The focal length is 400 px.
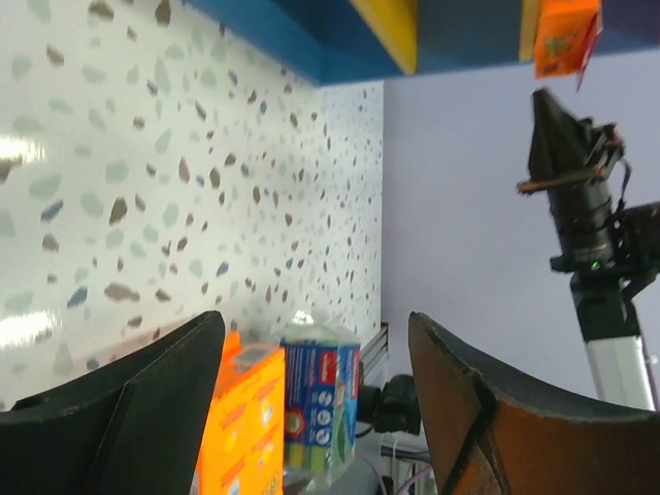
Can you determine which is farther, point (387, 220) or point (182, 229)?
point (387, 220)

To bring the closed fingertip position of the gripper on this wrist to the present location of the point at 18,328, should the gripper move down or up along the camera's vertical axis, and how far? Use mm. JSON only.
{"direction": "down", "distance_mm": 20}

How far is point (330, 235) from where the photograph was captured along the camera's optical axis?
64.1cm

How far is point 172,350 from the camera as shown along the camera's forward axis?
4.01 inches

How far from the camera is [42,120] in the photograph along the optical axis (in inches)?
9.31

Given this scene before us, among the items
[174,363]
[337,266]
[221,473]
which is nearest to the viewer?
[174,363]

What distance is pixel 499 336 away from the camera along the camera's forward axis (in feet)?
2.868

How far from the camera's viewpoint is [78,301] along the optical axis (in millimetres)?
262

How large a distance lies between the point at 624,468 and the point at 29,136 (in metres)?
0.295

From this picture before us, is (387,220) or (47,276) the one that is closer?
(47,276)

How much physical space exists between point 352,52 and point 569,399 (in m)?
0.548

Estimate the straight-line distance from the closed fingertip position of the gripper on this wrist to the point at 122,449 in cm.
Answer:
8.1

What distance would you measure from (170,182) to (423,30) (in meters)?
0.369

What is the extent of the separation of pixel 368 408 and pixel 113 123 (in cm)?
55.3

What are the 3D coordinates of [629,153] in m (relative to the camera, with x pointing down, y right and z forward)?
(-0.182, 0.544, 0.738)

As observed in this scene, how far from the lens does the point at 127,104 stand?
0.289 meters

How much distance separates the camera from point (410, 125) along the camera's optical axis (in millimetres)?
883

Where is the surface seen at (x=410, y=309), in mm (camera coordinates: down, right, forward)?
(138, 174, 942)

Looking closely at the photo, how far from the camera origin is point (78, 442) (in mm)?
63

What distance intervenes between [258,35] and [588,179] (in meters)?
0.357

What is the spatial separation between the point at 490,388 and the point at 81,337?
0.276 meters

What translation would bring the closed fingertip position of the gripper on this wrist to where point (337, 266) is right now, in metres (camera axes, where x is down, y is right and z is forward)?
(0.002, 0.010, 0.527)

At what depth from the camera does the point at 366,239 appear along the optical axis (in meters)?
0.812

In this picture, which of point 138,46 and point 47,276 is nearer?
point 47,276

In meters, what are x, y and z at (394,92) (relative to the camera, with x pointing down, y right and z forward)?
(-0.351, 0.128, 0.887)

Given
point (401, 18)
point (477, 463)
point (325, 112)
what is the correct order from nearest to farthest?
1. point (477, 463)
2. point (401, 18)
3. point (325, 112)

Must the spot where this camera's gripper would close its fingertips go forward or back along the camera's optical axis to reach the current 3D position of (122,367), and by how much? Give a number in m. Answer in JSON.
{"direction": "back", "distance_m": 0.057}
